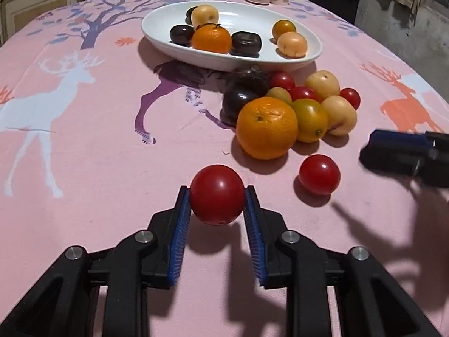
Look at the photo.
Suppose a depth sensor's output is colored so far things are bright and near things are dark. Which of the yellow fruit near column 267, row 123 or the red tomato near column 216, row 190 shows up darker?
1) the yellow fruit
2) the red tomato
Answer:
2
If a flash went off at the camera, which object would its light reach first, the red tomato near column 216, row 190 or the yellow fruit near column 267, row 123?
1) the yellow fruit
2) the red tomato
Answer:
2
